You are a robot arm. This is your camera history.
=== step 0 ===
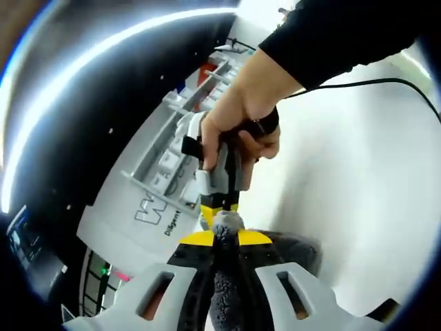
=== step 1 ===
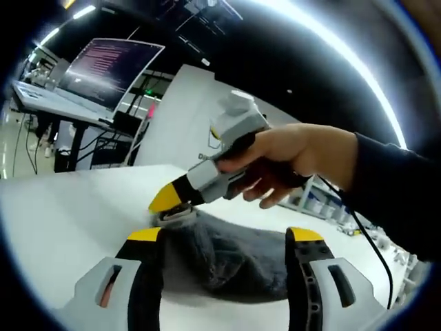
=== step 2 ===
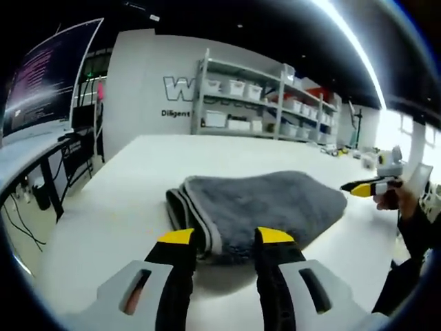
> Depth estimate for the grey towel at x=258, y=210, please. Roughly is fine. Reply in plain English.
That's 19 centimetres.
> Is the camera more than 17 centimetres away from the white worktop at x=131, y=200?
yes
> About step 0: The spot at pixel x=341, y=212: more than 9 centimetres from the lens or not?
yes
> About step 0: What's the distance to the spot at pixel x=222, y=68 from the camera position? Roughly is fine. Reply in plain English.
Around 370 centimetres.
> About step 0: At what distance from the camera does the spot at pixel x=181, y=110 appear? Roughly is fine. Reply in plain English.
253 centimetres or so.
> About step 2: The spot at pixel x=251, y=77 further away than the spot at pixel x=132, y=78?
yes
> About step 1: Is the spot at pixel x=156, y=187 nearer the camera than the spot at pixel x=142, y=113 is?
yes
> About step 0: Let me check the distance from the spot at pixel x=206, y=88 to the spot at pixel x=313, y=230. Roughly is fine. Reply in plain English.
Close to 388 centimetres.
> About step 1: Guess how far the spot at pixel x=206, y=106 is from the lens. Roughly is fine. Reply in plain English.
276 centimetres, roughly.
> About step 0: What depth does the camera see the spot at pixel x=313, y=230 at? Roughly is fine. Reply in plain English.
The spot at pixel x=313, y=230 sits about 14 centimetres away.
